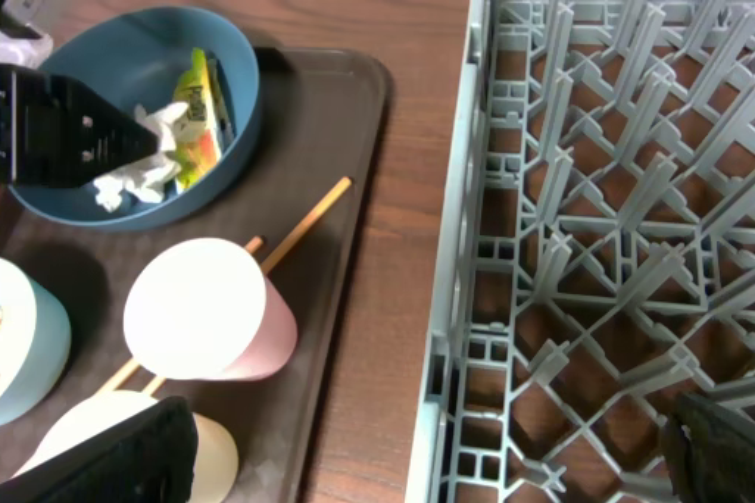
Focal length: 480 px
- How far forward, along the gripper's axis, is the brown tray at (323,83) from the tips of the jaws, in m? A rough figure will do.
= 0.36
- Left or right: which way must the jaws travel to line up with the bowl at (28,344)?
= left
- Looking through the gripper camera, what's the vertical distance between the gripper's aim line and the brown tray at (323,83), in m? A rough figure will do.
= up 0.04
